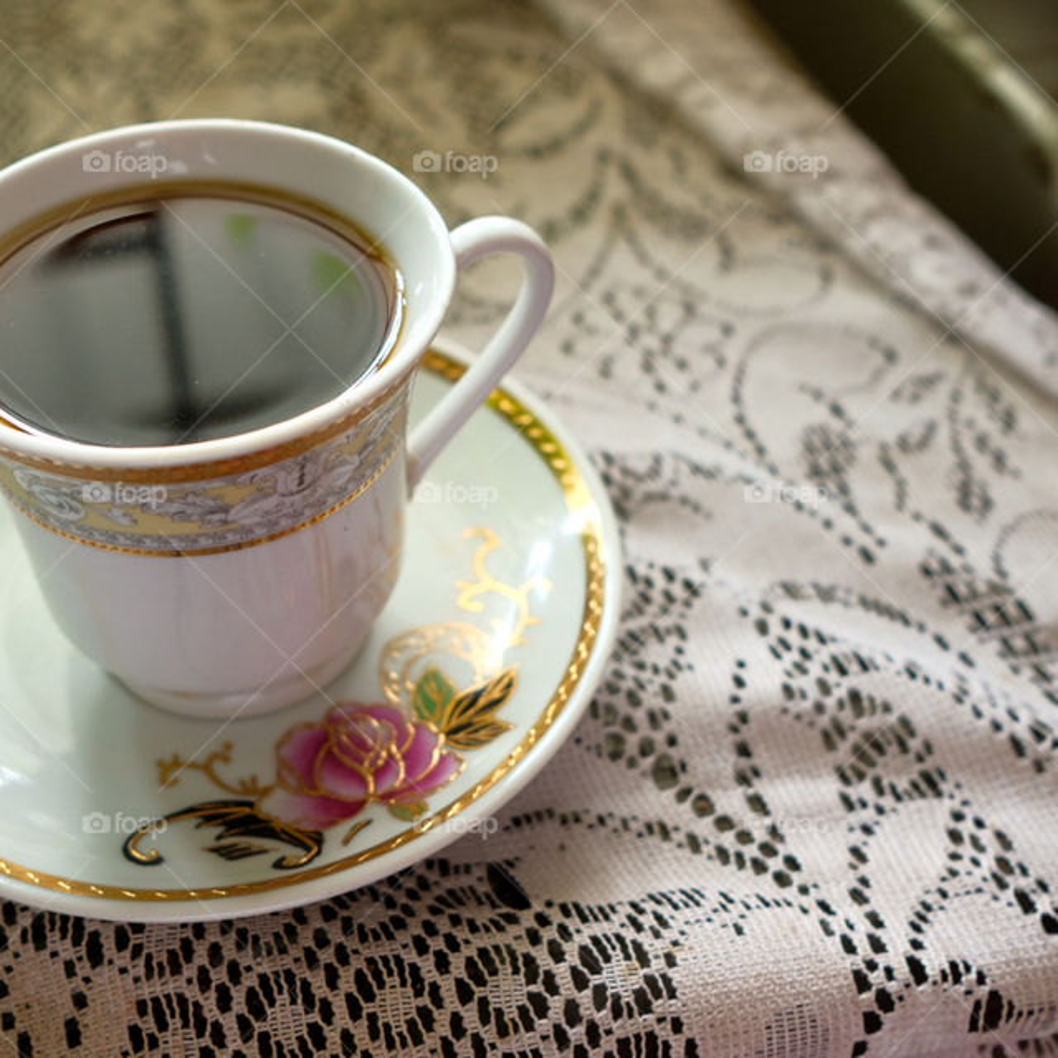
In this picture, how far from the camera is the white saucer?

It's roughly 258 mm from the lens.

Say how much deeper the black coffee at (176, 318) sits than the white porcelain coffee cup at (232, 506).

39 mm farther.

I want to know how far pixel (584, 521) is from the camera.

Close to 286 mm.

